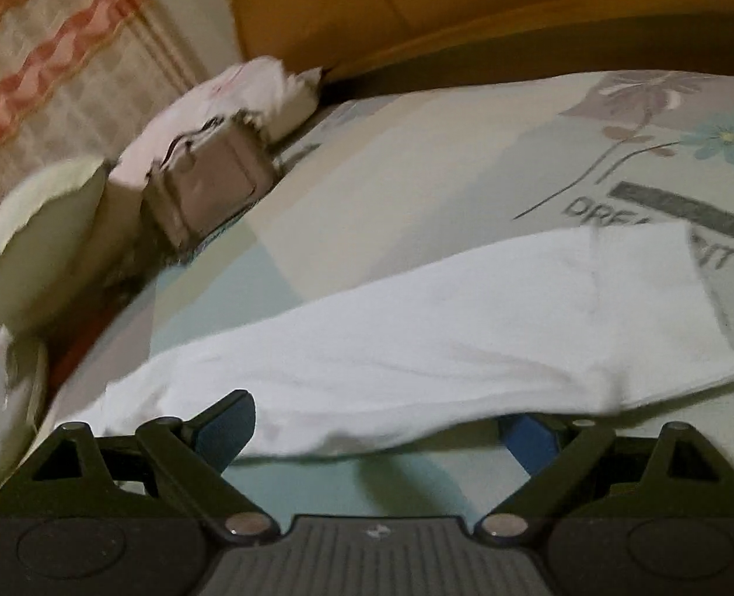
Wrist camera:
(1) How far into the scene is point <575, 225>, counting from the camera?
Solution: 194 mm
(2) Estimate the distance from the camera to point <13, 274>.
Solution: 533 mm
(3) Point <575, 225> from point <315, 497>, distance?
Solution: 175 mm
(4) What's the camera's distance to point <207, 70>?
Solution: 2106 mm
(5) If I'm looking through this camera, how far away is point <315, 497>?
Solution: 168 mm
(6) What's the additional depth of point <521, 304> compared with point <505, 384>?
Solution: 37 mm
(7) From where this photo was taken, how far away is point <358, 234>?
Solution: 330 mm
